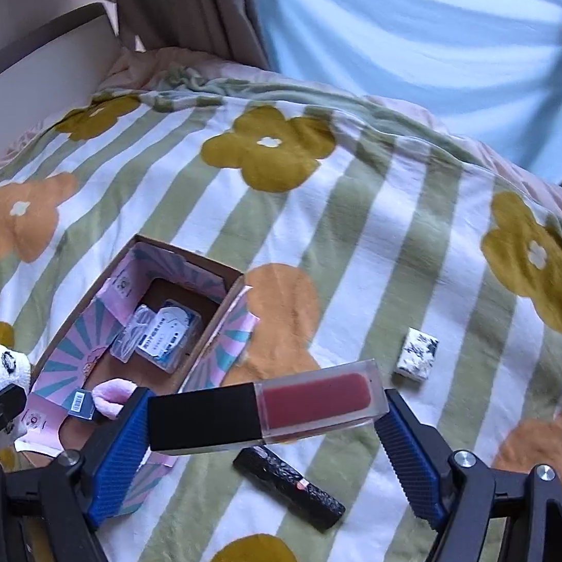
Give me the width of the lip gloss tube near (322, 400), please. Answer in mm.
Around 20 mm
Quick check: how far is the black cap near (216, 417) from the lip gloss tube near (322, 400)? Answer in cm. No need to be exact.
Around 3 cm
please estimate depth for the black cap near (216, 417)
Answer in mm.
Around 98 mm
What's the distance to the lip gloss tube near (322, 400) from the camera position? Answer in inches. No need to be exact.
Around 4 in
